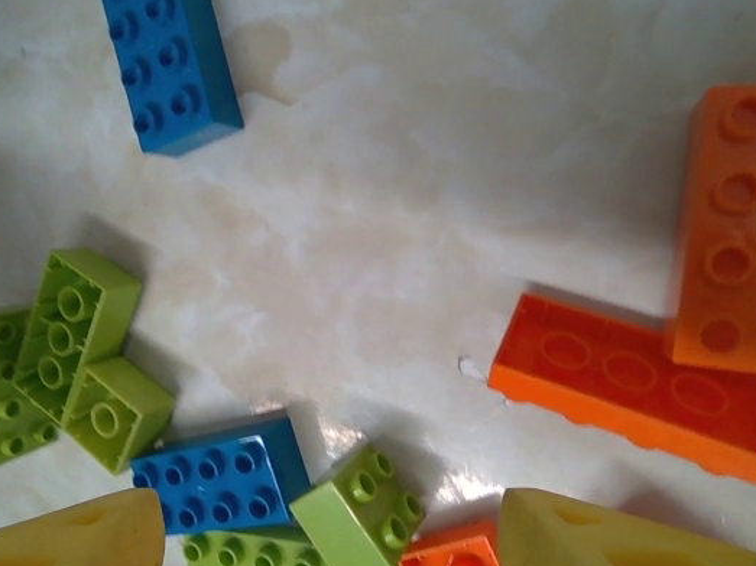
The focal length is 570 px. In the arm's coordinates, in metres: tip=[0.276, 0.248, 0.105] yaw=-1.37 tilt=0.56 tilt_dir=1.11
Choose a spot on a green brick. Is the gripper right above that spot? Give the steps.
Green brick: at (360, 519)
Spot straight below the gripper: (461, 381)
Error right in the image ≈ -0.022 m
Error up in the image ≈ -0.036 m
Image right, in the arm's axes = (cos(yaw), sin(yaw)) = (cos(-1.37), sin(-1.37)) = (0.199, -0.980)
Image up, in the arm's axes = (-sin(yaw), cos(yaw)) = (0.980, 0.199)
Move = error right × image right + error up × image up = -0.022 × (0.199, -0.980) + (-0.036) × (0.980, 0.199) = (-0.040, 0.014) m
Goal = tip + move = (0.276, 0.248) + (-0.040, 0.014) = (0.236, 0.262) m
Length of the move = √((-0.040)² + 0.014²) = 0.042 m
Lined up (within 0.02 m)? 0.042 ≥ 0.02, so no
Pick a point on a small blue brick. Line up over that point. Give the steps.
Small blue brick: at (226, 480)
Spot straight below the gripper: (461, 381)
Error right in the image ≈ -0.077 m
Error up in the image ≈ -0.039 m
Image right, in the arm's axes = (cos(yaw), sin(yaw)) = (cos(-1.37), sin(-1.37)) = (0.199, -0.980)
Image up, in the arm's axes = (-sin(yaw), cos(yaw)) = (0.980, 0.199)
Move = error right × image right + error up × image up = -0.077 × (0.199, -0.980) + (-0.039) × (0.980, 0.199) = (-0.054, 0.068) m
Goal = tip + move = (0.276, 0.248) + (-0.054, 0.068) = (0.222, 0.316) m
Length of the move = √((-0.054)² + 0.068²) = 0.087 m
Lined up already (within 0.02 m)? 0.087 ≥ 0.02, so no
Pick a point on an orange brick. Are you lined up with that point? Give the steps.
Orange brick: at (594, 368)
Spot straight below the gripper: (461, 381)
Error right in the image ≈ 0.037 m
Error up in the image ≈ 0.013 m
Image right, in the arm's axes = (cos(yaw), sin(yaw)) = (cos(-1.37), sin(-1.37)) = (0.199, -0.980)
Image up, in the arm's axes = (-sin(yaw), cos(yaw)) = (0.980, 0.199)
Move = error right × image right + error up × image up = 0.037 × (0.199, -0.980) + 0.013 × (0.980, 0.199) = (0.020, -0.034) m
Goal = tip + move = (0.276, 0.248) + (0.020, -0.034) = (0.296, 0.214) m
Length of the move = √(0.020² + (-0.034)²) = 0.039 m
Lined up (within 0.02 m)? 0.039 ≥ 0.02, so no
